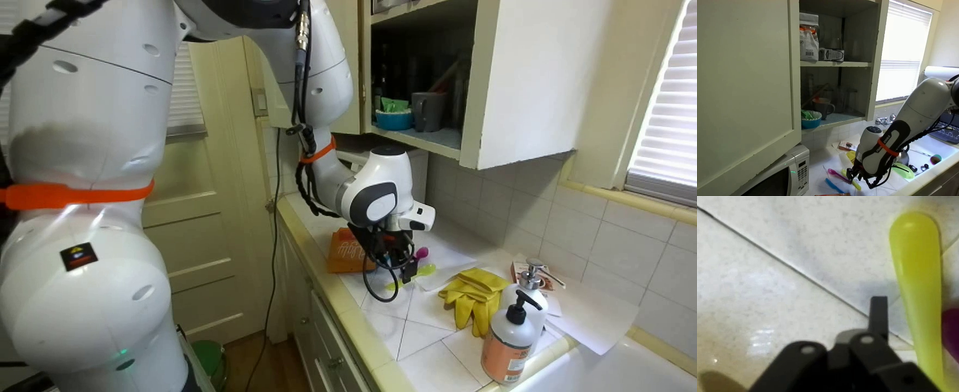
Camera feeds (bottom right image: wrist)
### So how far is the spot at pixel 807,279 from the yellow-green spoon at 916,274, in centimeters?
5cm.

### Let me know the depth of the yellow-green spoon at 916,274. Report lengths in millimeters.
166mm.

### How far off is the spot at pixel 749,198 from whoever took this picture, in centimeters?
16cm.

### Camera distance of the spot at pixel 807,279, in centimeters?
18cm.

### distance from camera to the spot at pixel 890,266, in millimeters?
173mm.

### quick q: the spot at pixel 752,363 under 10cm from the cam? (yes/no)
No.

